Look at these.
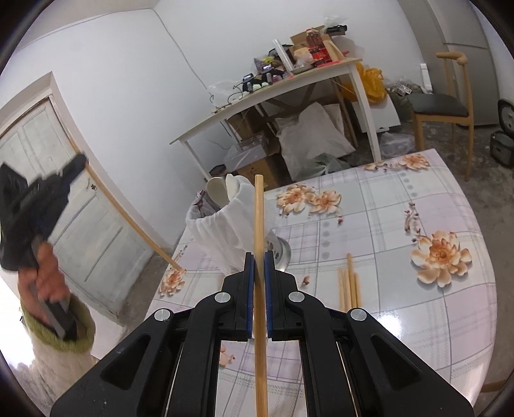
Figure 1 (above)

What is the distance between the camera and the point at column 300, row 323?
About 6.8cm.
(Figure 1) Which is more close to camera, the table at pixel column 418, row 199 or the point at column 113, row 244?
The table at pixel column 418, row 199.
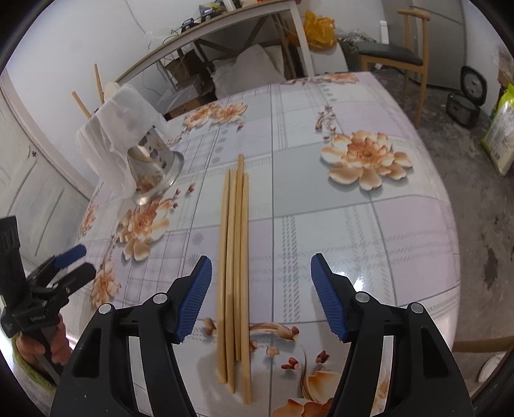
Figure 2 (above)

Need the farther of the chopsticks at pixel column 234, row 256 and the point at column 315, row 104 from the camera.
The point at column 315, row 104.
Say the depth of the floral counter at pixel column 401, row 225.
About 14.6cm.
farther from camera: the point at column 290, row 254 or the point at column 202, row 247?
The point at column 202, row 247.
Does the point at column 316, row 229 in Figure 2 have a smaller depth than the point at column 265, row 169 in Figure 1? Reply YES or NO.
YES.
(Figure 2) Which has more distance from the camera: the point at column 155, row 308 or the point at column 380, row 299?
The point at column 380, row 299.
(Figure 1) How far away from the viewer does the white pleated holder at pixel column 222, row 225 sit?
About 25.4cm.
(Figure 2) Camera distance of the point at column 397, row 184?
About 16.9cm.
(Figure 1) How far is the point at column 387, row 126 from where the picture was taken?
About 129.8cm.
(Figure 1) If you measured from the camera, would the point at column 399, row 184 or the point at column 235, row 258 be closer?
The point at column 235, row 258.
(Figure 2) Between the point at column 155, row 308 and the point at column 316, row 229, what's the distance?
About 14.4cm.
